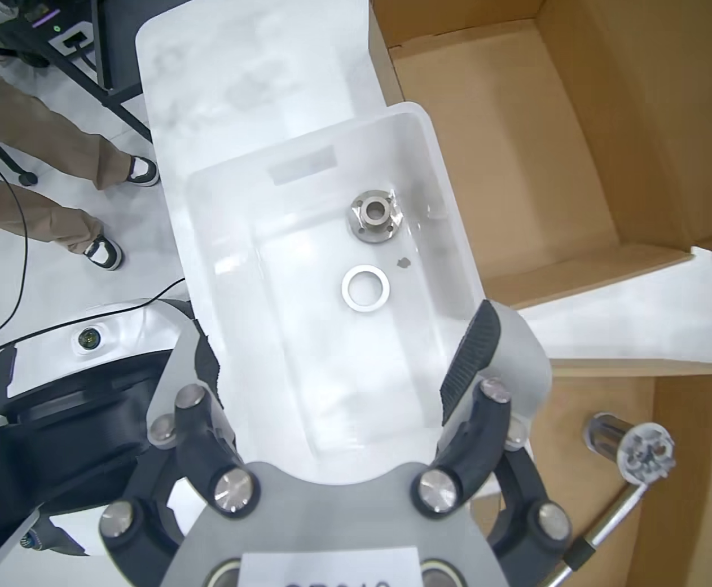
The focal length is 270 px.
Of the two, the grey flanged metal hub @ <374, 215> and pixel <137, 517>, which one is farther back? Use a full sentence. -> Between the grey flanged metal hub @ <374, 215> and pixel <137, 517>, the one lying at greater depth is the grey flanged metal hub @ <374, 215>.
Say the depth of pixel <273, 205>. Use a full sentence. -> The distance from the camera to pixel <273, 205> is 282mm.
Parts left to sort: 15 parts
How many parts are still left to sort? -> There are 15 parts left to sort.
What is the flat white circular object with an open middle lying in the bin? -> It is a plain white ring.
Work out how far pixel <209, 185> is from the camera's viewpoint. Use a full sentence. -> From the lens, pixel <209, 185> is about 218mm away.
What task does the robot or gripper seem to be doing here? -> It seems to be picking up or sorting small parts in a white plastic bin.
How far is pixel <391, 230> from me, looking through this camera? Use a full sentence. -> Pixel <391, 230> is at a depth of 280mm.
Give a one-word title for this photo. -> Gripper
